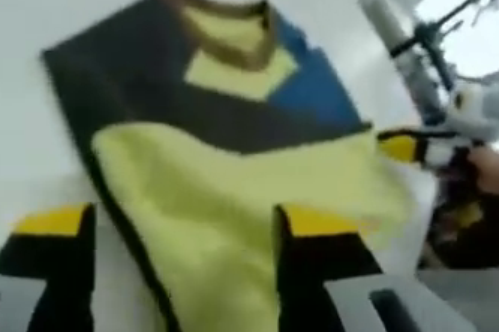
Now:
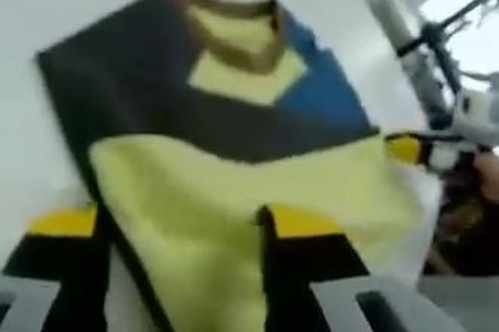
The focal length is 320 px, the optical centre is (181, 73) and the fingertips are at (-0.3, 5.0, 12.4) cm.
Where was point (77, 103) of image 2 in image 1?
[80, 98]
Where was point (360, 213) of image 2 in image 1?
[353, 204]
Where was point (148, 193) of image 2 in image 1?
[149, 175]
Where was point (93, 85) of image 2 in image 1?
[94, 81]
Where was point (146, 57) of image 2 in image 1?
[143, 55]
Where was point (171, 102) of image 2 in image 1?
[168, 97]
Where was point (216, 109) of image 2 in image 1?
[211, 104]
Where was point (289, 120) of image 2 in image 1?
[282, 115]
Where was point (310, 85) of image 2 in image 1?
[301, 82]
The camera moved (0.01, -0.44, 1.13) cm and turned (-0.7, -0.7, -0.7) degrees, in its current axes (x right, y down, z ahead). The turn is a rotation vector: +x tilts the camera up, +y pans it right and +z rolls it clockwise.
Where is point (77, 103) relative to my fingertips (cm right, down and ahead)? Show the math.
Match in image 1: (80, 98)
Lens distortion: too large to triangulate
Estimated depth ≈ 13.5 cm
Right of the camera ≈ -4.6 cm
Down from the camera ≈ 1.3 cm
From the fingertips = (right, down, depth) − fingertips = (-4.6, 1.3, 13.5) − (-0.3, 5.0, 12.4) = (-4.3, -3.7, 1.1) cm
Between the fingers? no
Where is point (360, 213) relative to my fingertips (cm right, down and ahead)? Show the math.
Match in image 1: (353, 204)
Lens distortion: too large to triangulate
Estimated depth ≈ 21.7 cm
Right of the camera ≈ 14.9 cm
Down from the camera ≈ 11.6 cm
From the fingertips = (right, down, depth) − fingertips = (14.9, 11.6, 21.7) − (-0.3, 5.0, 12.4) = (15.2, 6.6, 9.3) cm
Between the fingers? no
